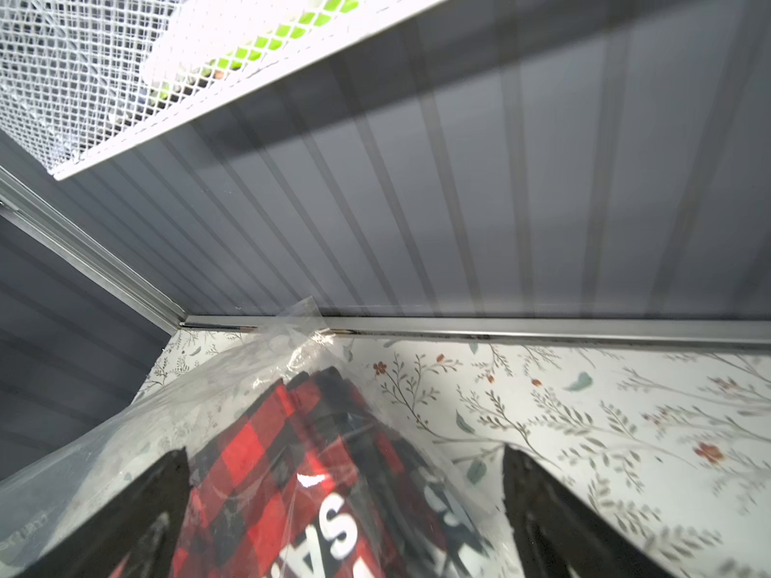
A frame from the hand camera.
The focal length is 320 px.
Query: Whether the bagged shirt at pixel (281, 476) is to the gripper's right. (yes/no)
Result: no
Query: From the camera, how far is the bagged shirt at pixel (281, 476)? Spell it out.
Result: two hundred seventy-three millimetres
